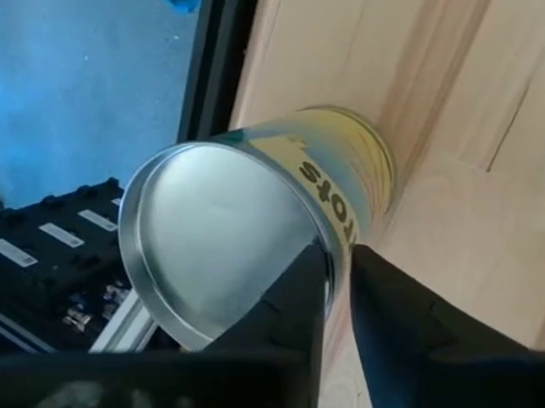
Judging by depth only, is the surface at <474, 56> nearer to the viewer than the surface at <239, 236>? No.
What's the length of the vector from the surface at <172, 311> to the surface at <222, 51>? Approximately 128 millimeters.
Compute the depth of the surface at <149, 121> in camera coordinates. It's 1275 millimeters away.
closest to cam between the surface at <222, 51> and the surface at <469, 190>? The surface at <469, 190> is closest.
